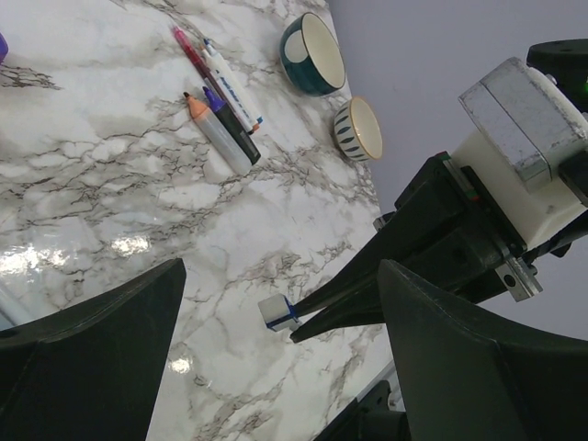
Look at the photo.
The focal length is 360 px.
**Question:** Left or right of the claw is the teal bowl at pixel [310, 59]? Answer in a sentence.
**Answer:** I'm going with right.

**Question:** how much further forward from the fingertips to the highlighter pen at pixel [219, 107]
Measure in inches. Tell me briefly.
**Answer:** Something like 10.4 inches.

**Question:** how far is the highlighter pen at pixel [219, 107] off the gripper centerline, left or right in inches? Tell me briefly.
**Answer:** Approximately 3.0 inches to the left.

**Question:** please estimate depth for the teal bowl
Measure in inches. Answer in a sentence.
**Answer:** The depth is 19.0 inches.

